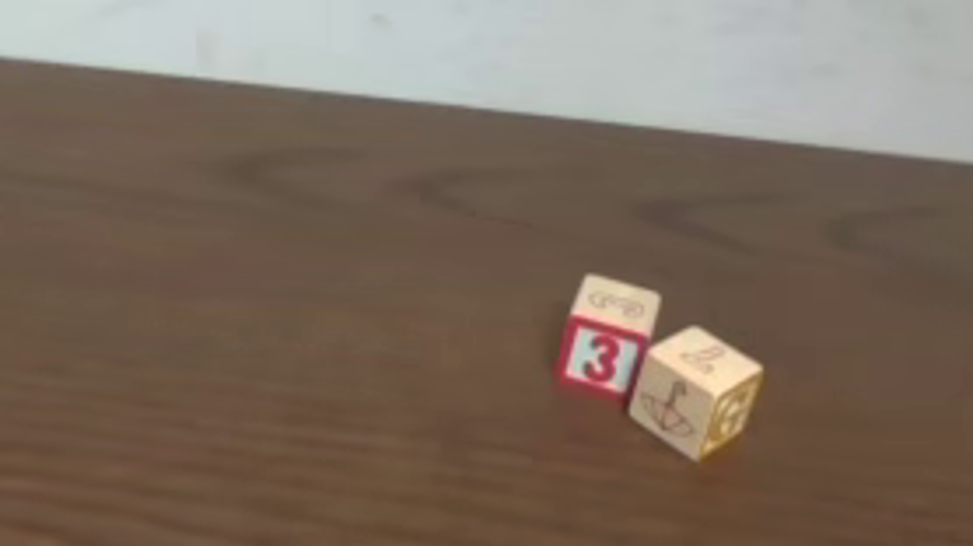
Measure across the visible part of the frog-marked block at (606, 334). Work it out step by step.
Physical size ≈ 3.9 cm
Edge pixels: (589, 388), (623, 285)
Size in the image = √((623 - 589)² + (388 - 285)²) = 108 px
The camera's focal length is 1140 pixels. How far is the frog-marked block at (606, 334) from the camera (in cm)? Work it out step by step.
Depth = focal length × physical size / size in the image = 1140 × 3.9 / 108 = 41.2 cm
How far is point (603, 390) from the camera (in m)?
0.41
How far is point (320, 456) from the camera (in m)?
0.36
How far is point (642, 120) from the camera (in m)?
0.62
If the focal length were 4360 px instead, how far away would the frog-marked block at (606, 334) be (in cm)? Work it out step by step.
Depth = focal length × physical size / size in the image = 4360 × 3.9 / 108 = 157.4 cm
